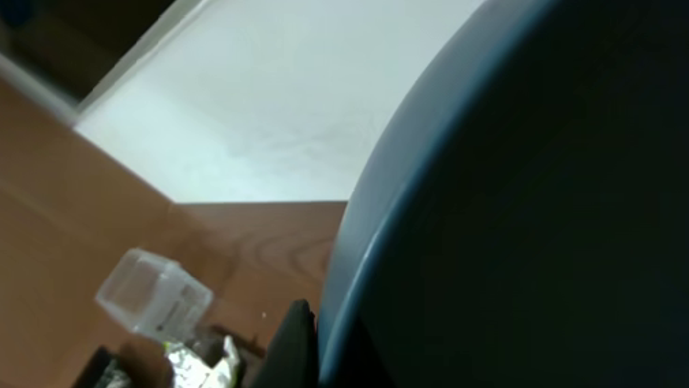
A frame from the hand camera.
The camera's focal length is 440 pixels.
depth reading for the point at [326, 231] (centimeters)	69.6
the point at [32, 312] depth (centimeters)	108.3
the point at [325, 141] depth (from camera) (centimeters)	56.9
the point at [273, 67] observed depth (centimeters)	48.4
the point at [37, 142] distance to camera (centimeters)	109.6
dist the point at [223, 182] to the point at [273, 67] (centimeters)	48.5
